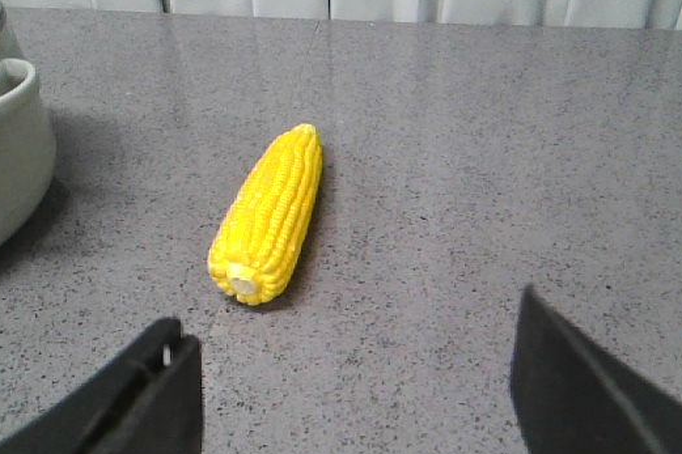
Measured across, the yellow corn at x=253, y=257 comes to 5 cm.
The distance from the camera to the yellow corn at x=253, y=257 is 36 cm.
